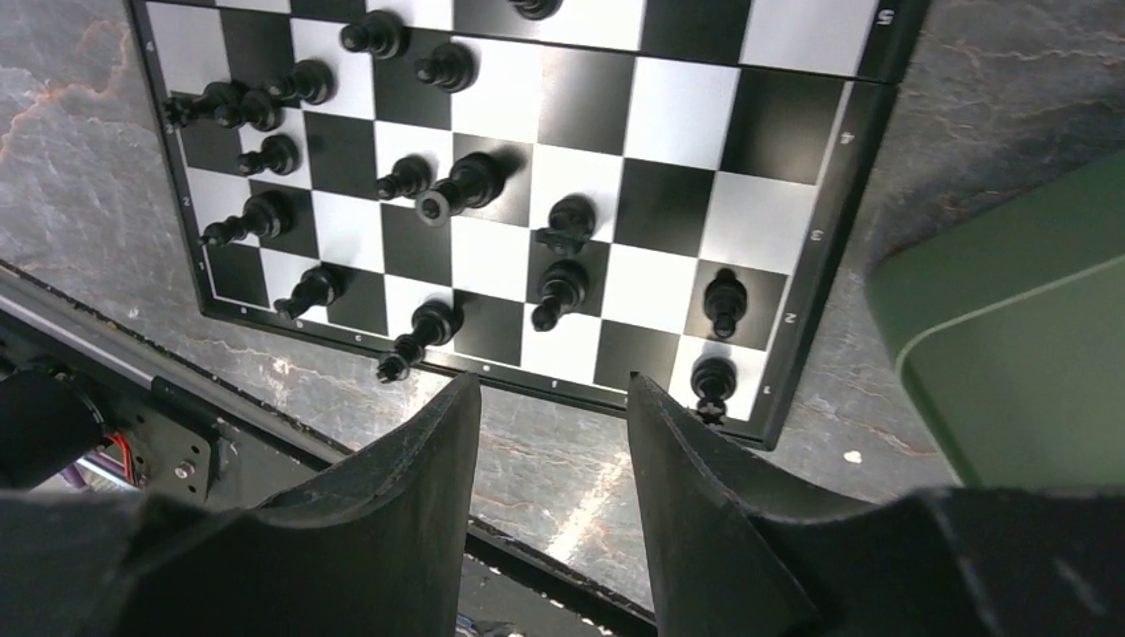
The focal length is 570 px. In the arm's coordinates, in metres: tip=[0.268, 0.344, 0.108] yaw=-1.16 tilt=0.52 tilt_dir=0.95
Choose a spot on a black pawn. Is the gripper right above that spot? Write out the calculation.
Black pawn: pixel (435, 321)
Going straight down, the gripper lands at: (611, 280)
Error right in the image: about -0.072 m
Error up in the image: about -0.022 m
Image right, in the arm's axes = (cos(yaw), sin(yaw)) = (cos(-1.16), sin(-1.16)) = (0.399, -0.917)
Image up, in the arm's axes = (-sin(yaw), cos(yaw)) = (0.917, 0.399)
Move = error right * image right + error up * image up = -0.072 * (0.399, -0.917) + (-0.022) * (0.917, 0.399) = (-0.049, 0.057) m
Target = tip + move = (0.268, 0.344) + (-0.049, 0.057) = (0.219, 0.401) m
Length of the move = sqrt((-0.049)^2 + 0.057^2) = 0.075 m
Lined up (within 0.02 m)? 0.075 >= 0.02, so no
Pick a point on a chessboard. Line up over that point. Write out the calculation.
Chessboard: pixel (666, 125)
Going straight down, the gripper lands at: (611, 280)
Error right in the image: about 0.017 m
Error up in the image: about 0.057 m
Image right, in the arm's axes = (cos(yaw), sin(yaw)) = (cos(-1.16), sin(-1.16)) = (0.399, -0.917)
Image up, in the arm's axes = (-sin(yaw), cos(yaw)) = (0.917, 0.399)
Move = error right * image right + error up * image up = 0.017 * (0.399, -0.917) + 0.057 * (0.917, 0.399) = (0.059, 0.007) m
Target = tip + move = (0.268, 0.344) + (0.059, 0.007) = (0.327, 0.351) m
Length of the move = sqrt(0.059^2 + 0.007^2) = 0.059 m
Lined up to begin with (within 0.02 m)? 0.059 >= 0.02, so no
